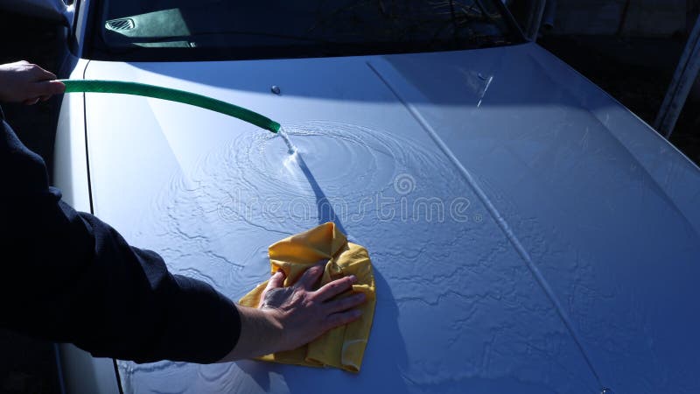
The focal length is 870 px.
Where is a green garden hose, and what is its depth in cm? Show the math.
Location: (171, 97)
Edges: (59, 80), (279, 125)
Apparent size = √((279 − 59)² + (125 − 80)²) = 225 px
Real size ≈ 38.0 cm
Depth = focal length × real size ÷ apparent size = 870 × 38.0 ÷ 225 = 146.9 cm
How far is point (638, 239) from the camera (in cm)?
131.3
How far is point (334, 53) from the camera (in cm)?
168.0
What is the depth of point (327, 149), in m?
1.43
